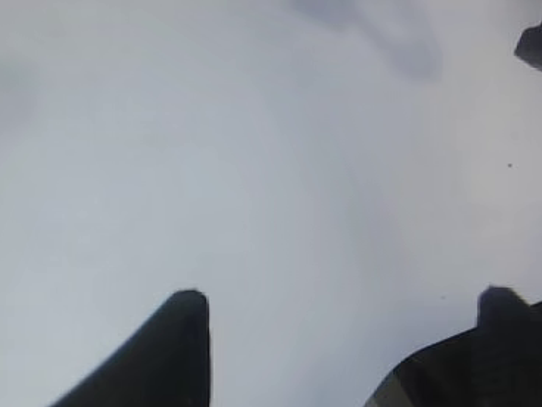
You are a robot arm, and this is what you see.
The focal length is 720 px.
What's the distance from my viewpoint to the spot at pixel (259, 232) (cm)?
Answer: Roughly 34 centimetres
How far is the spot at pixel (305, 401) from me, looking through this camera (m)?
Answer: Roughly 0.36 metres
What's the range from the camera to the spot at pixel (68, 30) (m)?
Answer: Roughly 0.32 metres
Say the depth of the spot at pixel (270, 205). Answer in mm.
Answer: Roughly 339 millimetres
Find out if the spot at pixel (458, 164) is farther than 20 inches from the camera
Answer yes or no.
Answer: No
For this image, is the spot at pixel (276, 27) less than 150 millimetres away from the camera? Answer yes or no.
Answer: No
